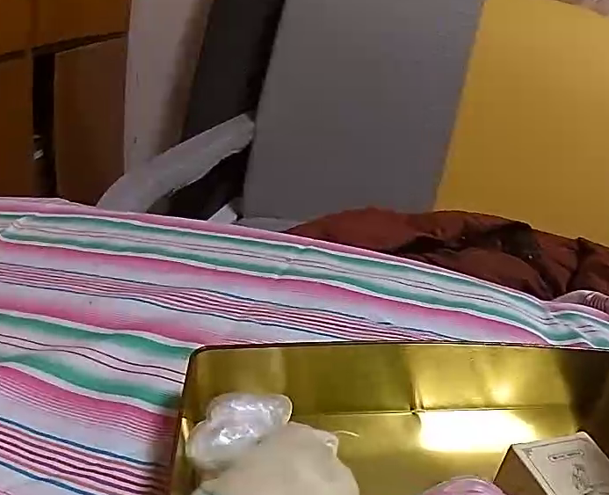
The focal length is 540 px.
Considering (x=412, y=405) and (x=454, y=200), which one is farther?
(x=454, y=200)

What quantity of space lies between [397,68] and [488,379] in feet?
2.552

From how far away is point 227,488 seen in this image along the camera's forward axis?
21.2 centimetres

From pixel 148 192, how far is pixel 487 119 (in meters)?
0.590

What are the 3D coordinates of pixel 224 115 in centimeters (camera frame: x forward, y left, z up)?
(114.1, 17.7, 28.9)

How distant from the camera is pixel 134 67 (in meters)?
1.396

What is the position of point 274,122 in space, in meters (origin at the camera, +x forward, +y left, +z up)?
(1.048, 0.064, 0.247)

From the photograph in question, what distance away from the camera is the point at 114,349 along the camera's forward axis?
1.184ft

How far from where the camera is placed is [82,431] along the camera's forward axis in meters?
0.288

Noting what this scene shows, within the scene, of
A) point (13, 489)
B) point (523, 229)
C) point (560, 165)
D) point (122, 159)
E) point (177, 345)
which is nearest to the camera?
point (13, 489)

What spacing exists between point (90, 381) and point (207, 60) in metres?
0.962

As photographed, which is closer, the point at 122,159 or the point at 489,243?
the point at 489,243

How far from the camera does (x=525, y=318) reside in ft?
1.423

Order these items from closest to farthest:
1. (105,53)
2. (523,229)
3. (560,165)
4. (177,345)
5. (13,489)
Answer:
(13,489) → (177,345) → (523,229) → (560,165) → (105,53)

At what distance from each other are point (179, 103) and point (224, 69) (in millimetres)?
321

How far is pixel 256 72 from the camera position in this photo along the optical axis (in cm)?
111.4

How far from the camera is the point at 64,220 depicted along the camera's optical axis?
563 millimetres

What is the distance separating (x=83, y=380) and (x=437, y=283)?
30.6 centimetres

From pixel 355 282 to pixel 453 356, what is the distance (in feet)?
0.545

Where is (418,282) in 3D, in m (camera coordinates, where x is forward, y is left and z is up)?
(0.471, -0.100, -0.030)

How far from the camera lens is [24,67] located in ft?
3.231

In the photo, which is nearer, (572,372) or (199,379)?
(199,379)

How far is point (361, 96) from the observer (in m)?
0.990
